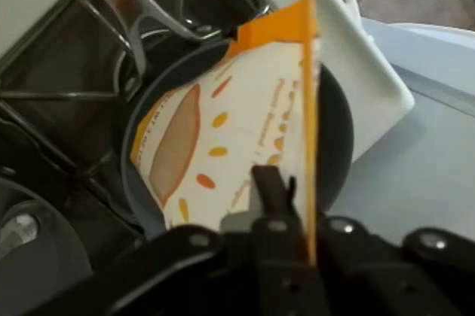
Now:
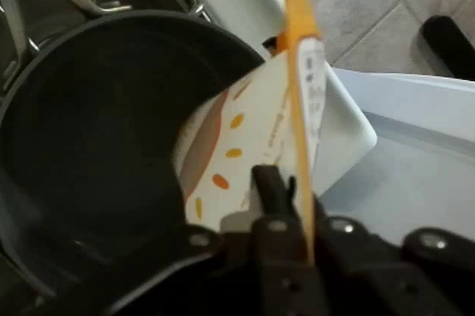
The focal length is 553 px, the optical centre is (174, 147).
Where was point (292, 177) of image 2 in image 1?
on the gripper
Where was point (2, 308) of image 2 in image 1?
[109, 250]
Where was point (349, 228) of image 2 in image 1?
on the gripper
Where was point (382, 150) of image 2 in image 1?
[418, 107]
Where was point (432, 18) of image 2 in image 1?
out of view
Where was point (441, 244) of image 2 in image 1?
on the gripper
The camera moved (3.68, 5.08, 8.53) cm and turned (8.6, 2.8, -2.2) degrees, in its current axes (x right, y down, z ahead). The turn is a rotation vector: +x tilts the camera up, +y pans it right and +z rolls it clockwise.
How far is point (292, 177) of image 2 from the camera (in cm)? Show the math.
In image 1: it moves with the camera, so can't triangulate
Depth ≈ 15.7 cm
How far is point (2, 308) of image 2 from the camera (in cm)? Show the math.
In image 1: (109, 250)
Lens distortion: small
Corrected for the turn = (109, 250) rotated by (-8.6, -2.8, 2.2) degrees = (72, 337)
Disparity in x = 72 - 2 = 70 px
Pixels from centre = 72 - 174 = -102 px
Depth = (focal length · move right - pixels from centre · move ahead) / disparity = (553 · 3.68 - (-102) · 8.53) / 70 = (2035.04 - (-870.06)) / 70 = 2905.1 / 70 = 41.5 cm
